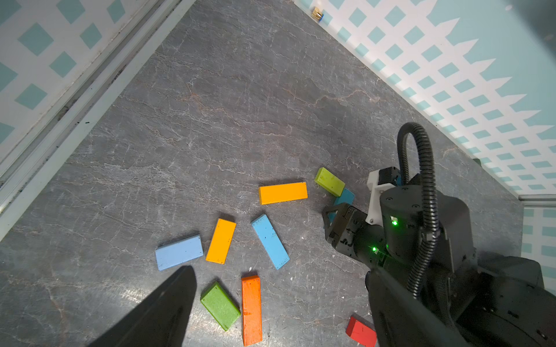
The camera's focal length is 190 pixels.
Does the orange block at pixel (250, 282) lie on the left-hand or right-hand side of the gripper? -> In this image, the orange block at pixel (250, 282) sits on the gripper's left.
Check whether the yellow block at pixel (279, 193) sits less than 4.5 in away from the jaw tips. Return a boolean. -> false
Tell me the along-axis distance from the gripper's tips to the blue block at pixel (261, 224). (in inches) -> The blue block at pixel (261, 224) lies ahead of the gripper tips, along the gripper axis, by 7.5 in.
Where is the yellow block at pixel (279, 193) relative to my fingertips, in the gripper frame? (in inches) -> The hand-frame displacement from the fingertips to the yellow block at pixel (279, 193) is 0.1 in left, 4.2 in down and 9.0 in forward.
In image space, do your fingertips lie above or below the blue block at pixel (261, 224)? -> The fingertips appear below the blue block at pixel (261, 224) in the photo.
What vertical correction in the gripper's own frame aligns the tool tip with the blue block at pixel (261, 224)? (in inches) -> The up/down offset of the blue block at pixel (261, 224) from the tool axis, in gripper coordinates, is 5.5 in down.
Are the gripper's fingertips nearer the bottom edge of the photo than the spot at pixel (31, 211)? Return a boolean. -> True.
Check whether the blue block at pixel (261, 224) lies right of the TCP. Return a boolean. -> false
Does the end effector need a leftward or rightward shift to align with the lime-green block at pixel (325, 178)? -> To bring the tool in line with the lime-green block at pixel (325, 178), nudge it right.
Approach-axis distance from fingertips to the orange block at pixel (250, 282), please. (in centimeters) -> Measured along the approach axis, the fingertips are short of the orange block at pixel (250, 282) by 13.8 cm.
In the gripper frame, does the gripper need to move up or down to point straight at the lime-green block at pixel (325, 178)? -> To aim directly at the lime-green block at pixel (325, 178), the end effector must shift, in its own frame, down.
